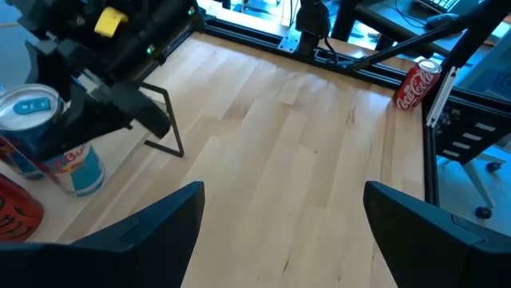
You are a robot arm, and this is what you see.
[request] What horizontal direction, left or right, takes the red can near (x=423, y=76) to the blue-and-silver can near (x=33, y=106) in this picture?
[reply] Left
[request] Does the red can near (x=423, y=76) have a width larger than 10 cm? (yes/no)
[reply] No
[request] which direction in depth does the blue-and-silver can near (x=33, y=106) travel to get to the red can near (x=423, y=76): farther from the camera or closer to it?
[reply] Farther
